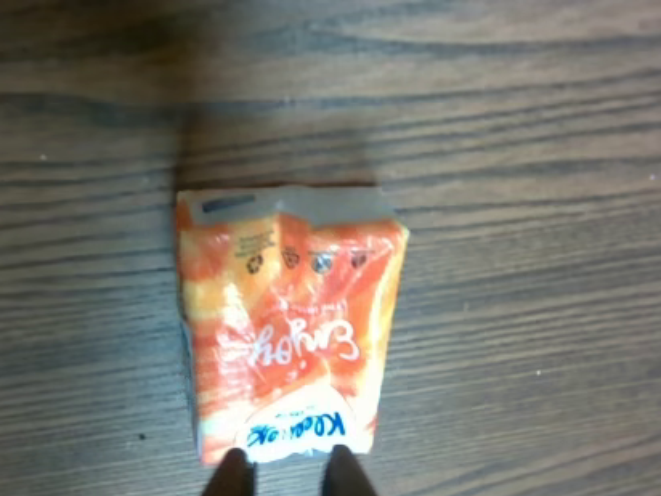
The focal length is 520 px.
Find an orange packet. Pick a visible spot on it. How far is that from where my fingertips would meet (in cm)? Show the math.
Where the fingertips would meet: at (275, 475), depth ≈ 9.5 cm
Orange packet: at (291, 249), depth ≈ 11.7 cm
Ahead = object depth − fingertip depth = 11.7 − 9.5 = 2.2 cm
Right of the fingertips ≈ 0.3 cm
Down from the fingertips ≈ -4.3 cm
Straight-line distance = √(ahead² + right² + down²) = √(2.2² + 0.3² + (-4.3)²) = 4.8 cm
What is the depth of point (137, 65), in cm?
11.3
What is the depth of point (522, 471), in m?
0.213
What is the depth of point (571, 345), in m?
0.178
